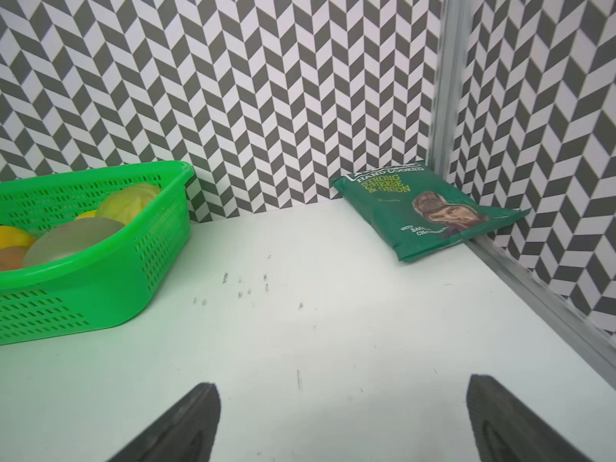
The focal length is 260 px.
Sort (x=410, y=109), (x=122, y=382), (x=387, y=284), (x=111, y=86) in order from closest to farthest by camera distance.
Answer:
(x=122, y=382), (x=387, y=284), (x=111, y=86), (x=410, y=109)

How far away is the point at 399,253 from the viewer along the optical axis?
0.298m

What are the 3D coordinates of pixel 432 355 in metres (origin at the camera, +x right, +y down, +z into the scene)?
(0.104, 0.096, 0.207)

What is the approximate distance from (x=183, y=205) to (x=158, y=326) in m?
0.167

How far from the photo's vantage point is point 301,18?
0.379 metres

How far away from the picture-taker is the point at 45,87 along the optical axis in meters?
0.376

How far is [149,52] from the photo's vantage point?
1.223 feet

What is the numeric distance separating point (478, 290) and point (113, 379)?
355 millimetres

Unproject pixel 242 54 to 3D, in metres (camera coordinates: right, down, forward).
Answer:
(-0.094, -0.239, 0.388)

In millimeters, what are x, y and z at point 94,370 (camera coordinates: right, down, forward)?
(-191, 117, 237)

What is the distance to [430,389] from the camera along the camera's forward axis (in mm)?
184

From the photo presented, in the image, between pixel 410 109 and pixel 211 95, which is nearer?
pixel 211 95

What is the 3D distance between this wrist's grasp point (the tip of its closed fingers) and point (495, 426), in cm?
5.0

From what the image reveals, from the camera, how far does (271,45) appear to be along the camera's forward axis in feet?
1.275

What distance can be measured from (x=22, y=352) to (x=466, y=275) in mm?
466

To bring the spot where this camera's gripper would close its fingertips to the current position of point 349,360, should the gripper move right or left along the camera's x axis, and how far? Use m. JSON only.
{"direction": "right", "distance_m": 0.026}

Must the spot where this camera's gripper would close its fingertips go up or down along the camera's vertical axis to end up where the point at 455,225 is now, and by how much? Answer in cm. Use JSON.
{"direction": "up", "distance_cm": 6.0}

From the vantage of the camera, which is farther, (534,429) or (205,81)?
(205,81)

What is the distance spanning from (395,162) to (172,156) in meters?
0.392

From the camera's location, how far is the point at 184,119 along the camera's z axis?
41.5 cm

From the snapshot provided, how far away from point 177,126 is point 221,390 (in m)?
0.423

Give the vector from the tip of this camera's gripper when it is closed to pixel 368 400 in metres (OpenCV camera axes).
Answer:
(0.035, 0.062, 0.090)

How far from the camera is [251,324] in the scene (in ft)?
0.847

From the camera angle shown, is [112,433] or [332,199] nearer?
[112,433]

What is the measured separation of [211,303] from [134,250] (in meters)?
0.092

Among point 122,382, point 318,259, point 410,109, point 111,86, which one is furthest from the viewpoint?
point 410,109

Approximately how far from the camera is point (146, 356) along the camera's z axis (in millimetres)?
242
